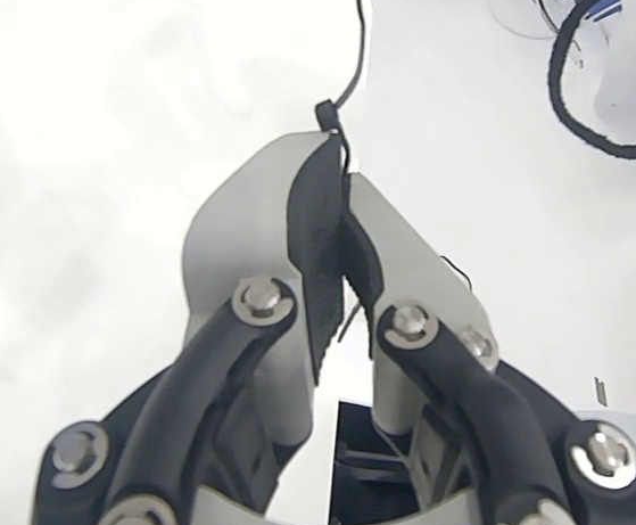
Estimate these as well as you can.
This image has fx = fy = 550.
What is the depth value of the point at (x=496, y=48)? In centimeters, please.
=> 291.6 centimeters
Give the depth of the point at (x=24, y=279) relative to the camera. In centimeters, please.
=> 27.7 centimeters
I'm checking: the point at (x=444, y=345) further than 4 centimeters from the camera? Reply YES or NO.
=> YES
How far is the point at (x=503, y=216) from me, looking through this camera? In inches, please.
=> 96.0 inches
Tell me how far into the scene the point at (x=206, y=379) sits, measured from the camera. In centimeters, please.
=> 8.3 centimeters
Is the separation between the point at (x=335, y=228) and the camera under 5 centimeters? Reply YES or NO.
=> NO
